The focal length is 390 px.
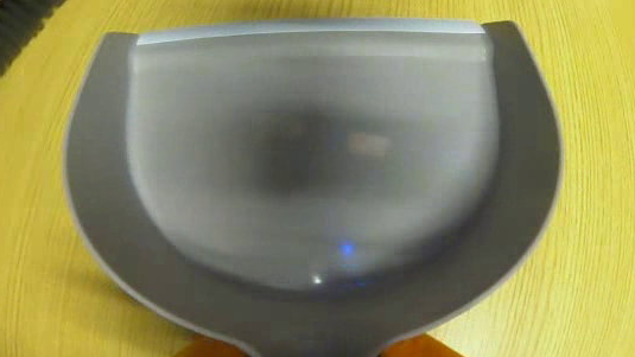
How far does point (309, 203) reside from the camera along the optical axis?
165 millimetres

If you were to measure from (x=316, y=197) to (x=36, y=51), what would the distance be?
210 mm

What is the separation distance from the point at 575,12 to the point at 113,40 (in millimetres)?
277

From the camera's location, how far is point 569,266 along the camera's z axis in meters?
0.15

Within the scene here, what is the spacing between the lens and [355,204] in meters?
0.16

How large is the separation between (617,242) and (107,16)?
328 mm

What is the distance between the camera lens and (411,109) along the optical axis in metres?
0.17

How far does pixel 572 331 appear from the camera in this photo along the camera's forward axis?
14.3 centimetres

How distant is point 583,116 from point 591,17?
9.4cm

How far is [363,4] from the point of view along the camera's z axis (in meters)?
0.18

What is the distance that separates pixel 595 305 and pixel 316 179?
162mm

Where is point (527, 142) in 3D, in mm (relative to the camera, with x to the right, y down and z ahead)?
(91, -16, 146)

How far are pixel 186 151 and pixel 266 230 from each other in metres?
0.06

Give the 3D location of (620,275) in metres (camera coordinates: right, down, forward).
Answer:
(0.158, 0.062, 0.146)

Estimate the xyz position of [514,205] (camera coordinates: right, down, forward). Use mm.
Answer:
(81, 14, 142)

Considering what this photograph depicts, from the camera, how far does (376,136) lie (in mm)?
167

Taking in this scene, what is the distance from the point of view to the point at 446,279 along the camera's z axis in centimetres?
13.8

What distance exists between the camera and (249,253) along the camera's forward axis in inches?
6.33
